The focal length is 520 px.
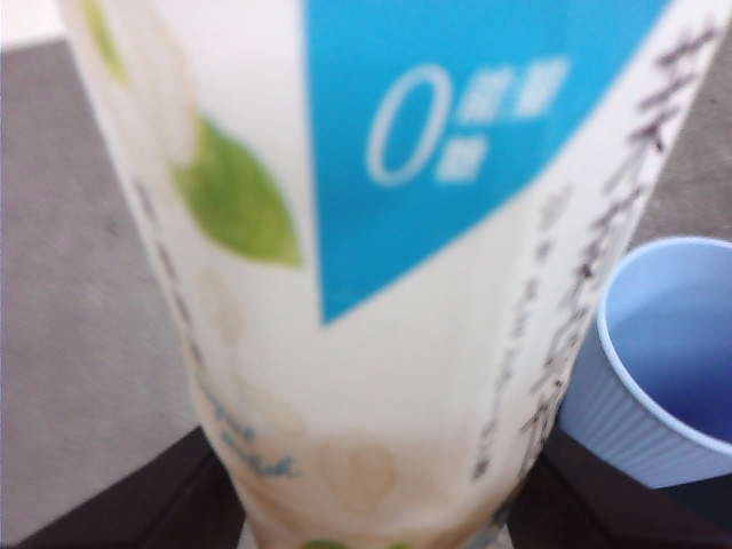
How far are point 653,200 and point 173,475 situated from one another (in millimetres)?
361

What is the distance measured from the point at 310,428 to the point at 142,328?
296mm

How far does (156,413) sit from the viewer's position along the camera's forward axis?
11.58 inches

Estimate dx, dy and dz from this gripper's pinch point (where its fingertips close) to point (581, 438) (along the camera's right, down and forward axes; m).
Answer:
(0.094, 0.045, 0.116)

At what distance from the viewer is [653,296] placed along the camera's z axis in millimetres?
221

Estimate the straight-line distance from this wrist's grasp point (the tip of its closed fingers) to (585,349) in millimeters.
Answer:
123

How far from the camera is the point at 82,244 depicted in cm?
36.8

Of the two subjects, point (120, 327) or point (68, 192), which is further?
point (68, 192)

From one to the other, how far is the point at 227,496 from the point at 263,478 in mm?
28

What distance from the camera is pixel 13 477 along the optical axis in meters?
0.278

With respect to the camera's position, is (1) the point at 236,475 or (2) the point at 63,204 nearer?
(1) the point at 236,475

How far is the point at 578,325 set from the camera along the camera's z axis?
6.6cm

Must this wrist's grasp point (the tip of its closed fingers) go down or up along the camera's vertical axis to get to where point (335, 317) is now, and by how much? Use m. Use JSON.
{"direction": "up", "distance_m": 0.025}

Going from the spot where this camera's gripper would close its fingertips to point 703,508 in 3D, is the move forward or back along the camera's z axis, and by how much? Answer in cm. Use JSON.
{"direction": "forward", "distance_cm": 12.3}

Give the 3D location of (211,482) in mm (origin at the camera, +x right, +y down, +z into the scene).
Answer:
(-28, 35, 89)

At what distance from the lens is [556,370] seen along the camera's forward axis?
0.229ft

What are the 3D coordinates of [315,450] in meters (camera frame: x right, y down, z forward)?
(-0.008, 0.022, 0.067)

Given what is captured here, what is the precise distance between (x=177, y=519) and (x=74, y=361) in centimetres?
28.1

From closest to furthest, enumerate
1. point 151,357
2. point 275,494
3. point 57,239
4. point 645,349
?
1. point 275,494
2. point 645,349
3. point 151,357
4. point 57,239

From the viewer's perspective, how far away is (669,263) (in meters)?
0.206

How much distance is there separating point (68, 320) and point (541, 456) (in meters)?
0.332

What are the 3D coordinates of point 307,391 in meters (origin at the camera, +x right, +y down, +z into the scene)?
(-0.008, 0.014, 0.061)

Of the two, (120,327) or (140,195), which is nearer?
(140,195)

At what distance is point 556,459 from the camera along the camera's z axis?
0.280 ft

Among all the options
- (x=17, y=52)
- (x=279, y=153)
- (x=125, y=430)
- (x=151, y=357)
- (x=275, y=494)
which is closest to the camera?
(x=279, y=153)

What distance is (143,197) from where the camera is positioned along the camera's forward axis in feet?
0.178

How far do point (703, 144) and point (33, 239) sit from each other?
1.609ft
